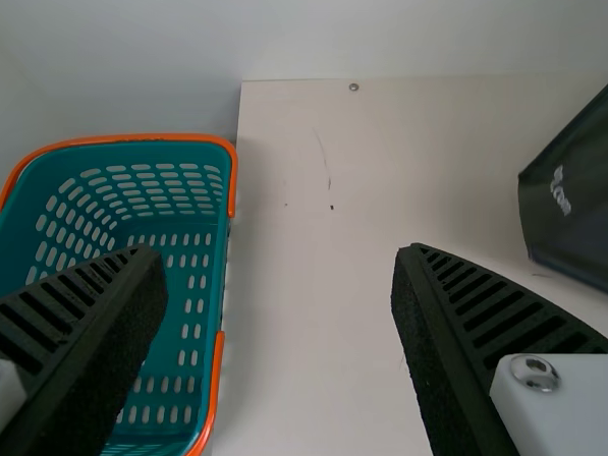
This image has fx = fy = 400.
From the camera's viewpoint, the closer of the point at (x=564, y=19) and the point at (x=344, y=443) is the point at (x=344, y=443).
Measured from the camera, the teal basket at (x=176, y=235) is 64.9cm away.
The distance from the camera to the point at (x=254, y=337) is 43.7cm.
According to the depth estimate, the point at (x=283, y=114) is 57.7cm from the camera.
